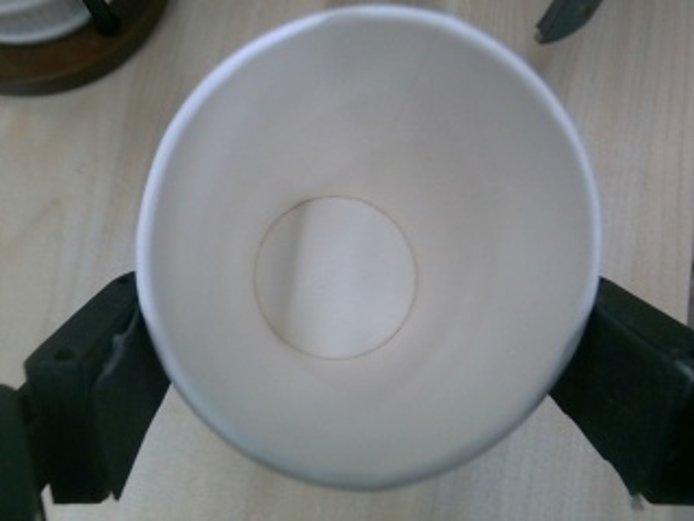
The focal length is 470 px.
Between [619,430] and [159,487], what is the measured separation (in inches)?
5.41

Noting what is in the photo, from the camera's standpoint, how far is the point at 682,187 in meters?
0.197

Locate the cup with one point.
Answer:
[367,244]

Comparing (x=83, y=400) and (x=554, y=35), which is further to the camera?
(x=554, y=35)

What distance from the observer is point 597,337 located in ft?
0.258

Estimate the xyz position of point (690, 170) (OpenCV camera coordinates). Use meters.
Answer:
(0.136, -0.036, 0.199)

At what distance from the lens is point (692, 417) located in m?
0.066

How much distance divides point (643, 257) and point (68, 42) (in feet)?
0.745

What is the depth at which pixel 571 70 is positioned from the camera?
7.83 inches

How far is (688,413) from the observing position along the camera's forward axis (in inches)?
2.59

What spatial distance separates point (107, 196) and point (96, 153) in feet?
0.056

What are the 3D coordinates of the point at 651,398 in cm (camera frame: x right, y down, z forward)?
(4.2, 1.9, 6.9)

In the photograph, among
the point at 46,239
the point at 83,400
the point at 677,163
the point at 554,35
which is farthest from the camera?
the point at 677,163

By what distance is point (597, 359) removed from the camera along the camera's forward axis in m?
0.079

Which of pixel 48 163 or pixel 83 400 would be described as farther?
pixel 48 163

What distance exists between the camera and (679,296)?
0.189 m

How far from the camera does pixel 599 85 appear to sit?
200mm

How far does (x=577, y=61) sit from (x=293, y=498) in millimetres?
201
